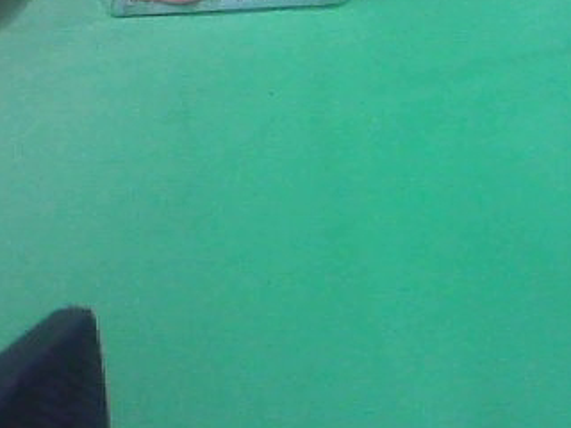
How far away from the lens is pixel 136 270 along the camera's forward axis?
0.37 m

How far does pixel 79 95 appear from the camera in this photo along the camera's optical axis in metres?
0.42

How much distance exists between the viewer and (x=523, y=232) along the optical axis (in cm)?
35.7

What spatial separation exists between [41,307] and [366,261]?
0.424 ft

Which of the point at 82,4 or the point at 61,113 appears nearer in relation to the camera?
the point at 61,113

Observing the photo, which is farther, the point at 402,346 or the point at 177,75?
the point at 177,75

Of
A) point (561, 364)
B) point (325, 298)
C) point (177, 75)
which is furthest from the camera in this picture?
point (177, 75)

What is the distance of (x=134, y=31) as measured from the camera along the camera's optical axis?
0.43 m

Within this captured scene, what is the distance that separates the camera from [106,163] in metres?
0.40

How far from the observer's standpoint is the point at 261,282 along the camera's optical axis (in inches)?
14.25

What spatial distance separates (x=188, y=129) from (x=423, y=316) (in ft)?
0.45

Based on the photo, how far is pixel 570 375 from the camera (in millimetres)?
328

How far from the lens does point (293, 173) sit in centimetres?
38.4

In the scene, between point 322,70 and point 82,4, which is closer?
point 322,70

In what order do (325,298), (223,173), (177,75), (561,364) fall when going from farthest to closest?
(177,75), (223,173), (325,298), (561,364)

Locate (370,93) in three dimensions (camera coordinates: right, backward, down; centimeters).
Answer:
(3.8, -39.8, -5.4)

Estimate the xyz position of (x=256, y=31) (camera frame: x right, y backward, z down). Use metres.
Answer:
(-0.014, -0.424, -0.087)

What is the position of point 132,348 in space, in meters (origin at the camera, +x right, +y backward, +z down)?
(-0.058, -0.356, 0.051)

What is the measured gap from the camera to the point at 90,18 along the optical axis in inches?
17.31

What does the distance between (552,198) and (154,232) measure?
165 millimetres

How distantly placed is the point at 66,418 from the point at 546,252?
0.27m

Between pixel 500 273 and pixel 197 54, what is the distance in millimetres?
176

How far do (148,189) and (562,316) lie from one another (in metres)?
0.18
